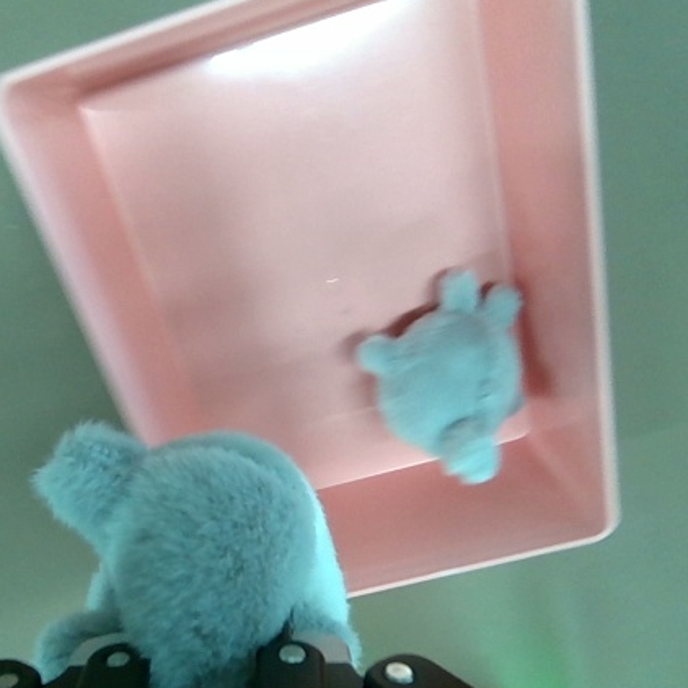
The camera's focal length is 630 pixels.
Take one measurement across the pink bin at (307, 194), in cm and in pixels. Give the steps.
Actual size ≈ 24.6 cm
Edge pixels: (74, 303), (602, 269)
Size in pixels = √((602 − 74)² + (303 − 269)²) = 529 px
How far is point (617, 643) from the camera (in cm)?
53.9
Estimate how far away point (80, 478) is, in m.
0.136
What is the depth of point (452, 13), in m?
0.323
